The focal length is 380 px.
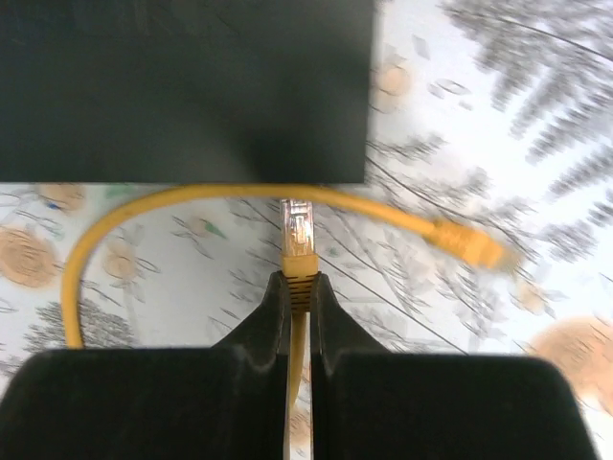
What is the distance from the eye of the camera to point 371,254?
15.8cm

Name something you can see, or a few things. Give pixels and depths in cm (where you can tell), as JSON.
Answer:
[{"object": "yellow cable", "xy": [144, 206]}, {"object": "plug", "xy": [298, 235], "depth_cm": 13.9}]

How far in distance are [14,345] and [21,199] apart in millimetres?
77

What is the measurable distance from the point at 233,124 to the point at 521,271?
0.432 ft

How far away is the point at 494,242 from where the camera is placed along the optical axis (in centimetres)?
15.1

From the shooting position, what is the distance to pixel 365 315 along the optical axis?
169 mm

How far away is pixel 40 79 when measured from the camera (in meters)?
0.116

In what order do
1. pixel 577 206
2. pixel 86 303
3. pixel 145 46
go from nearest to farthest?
pixel 145 46, pixel 577 206, pixel 86 303

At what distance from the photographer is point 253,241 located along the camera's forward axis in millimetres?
157

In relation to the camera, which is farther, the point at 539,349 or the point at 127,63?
the point at 539,349

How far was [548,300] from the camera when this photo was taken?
164 millimetres

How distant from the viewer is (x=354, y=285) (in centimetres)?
16.3

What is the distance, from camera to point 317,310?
102 millimetres

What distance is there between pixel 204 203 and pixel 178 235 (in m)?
0.018

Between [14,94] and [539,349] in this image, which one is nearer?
[14,94]

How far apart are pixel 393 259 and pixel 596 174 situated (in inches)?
3.29

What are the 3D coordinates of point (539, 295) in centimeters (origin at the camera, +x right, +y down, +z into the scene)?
(10.2, 2.7, 16.3)

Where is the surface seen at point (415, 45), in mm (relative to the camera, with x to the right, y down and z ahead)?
(37, -65, 129)
